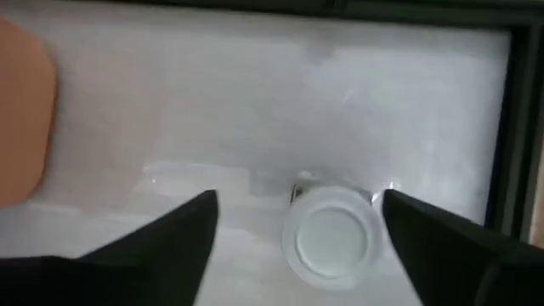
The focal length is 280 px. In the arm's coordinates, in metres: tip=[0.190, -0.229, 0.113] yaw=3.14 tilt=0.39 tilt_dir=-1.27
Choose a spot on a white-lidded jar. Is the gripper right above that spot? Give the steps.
White-lidded jar: at (331, 242)
Going straight down, the gripper lands at: (301, 195)
Error right in the image ≈ 0.014 m
Error up in the image ≈ -0.022 m
Image right, in the arm's axes = (cos(yaw), sin(yaw)) = (cos(3.14), sin(3.14)) = (-1.000, 0.002)
Image up, in the arm's axes = (-sin(yaw), cos(yaw)) = (-0.002, -1.000)
Move = error right × image right + error up × image up = 0.014 × (-1.000, 0.002) + (-0.022) × (-0.002, -1.000) = (-0.014, 0.022) m
New position = tip + move = (0.190, -0.229) + (-0.014, 0.022) = (0.176, -0.207) m
Distance to move = √((-0.014)² + 0.022²) = 0.026 m
Lined up (within 0.02 m)? 0.026 ≥ 0.02, so no
